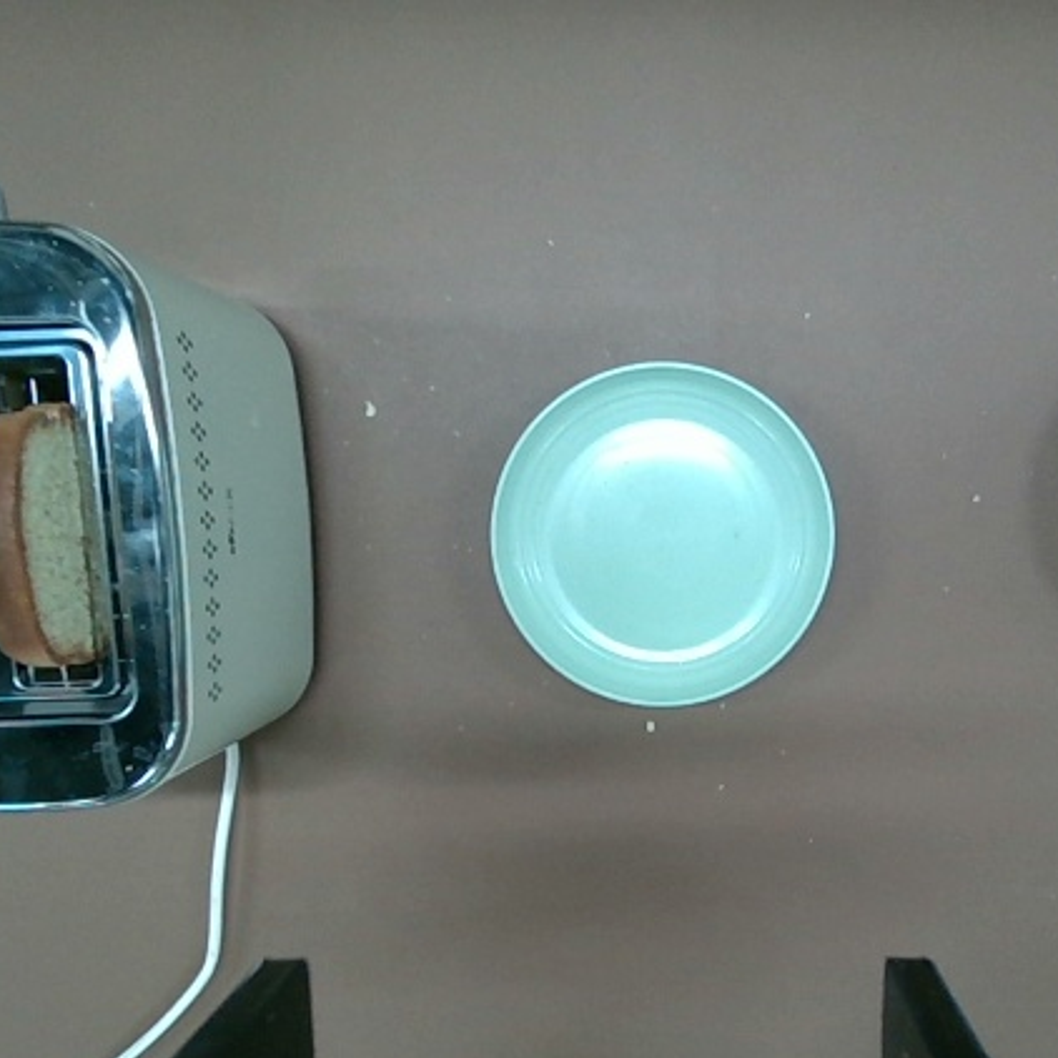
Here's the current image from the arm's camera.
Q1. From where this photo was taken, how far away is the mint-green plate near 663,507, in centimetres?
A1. 57.6 centimetres.

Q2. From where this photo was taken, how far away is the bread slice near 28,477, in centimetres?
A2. 36.5 centimetres.

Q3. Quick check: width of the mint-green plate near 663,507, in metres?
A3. 0.197 metres.

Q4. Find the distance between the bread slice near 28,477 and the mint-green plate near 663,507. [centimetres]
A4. 32.0 centimetres.

